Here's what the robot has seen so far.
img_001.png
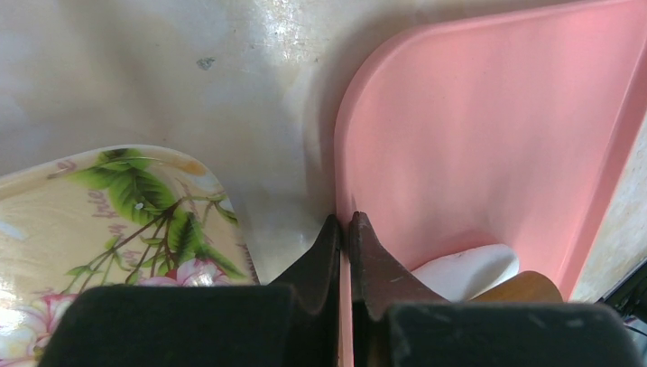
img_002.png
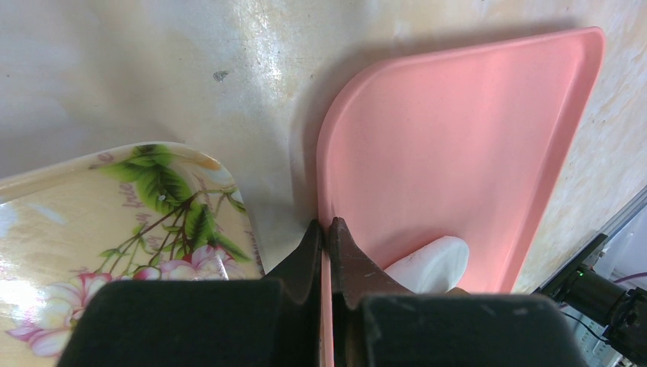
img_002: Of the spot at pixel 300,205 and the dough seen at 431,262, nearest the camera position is the spot at pixel 300,205.
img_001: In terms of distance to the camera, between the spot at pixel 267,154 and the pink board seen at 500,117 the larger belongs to the pink board seen at 500,117.
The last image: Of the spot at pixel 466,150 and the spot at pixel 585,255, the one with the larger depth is the spot at pixel 585,255.
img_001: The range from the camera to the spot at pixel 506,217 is 8.8 in.
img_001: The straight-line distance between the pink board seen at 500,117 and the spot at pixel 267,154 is 4.5 in.
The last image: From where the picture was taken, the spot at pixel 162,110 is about 3.8 in away.
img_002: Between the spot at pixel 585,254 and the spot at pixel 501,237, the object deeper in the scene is the spot at pixel 585,254.
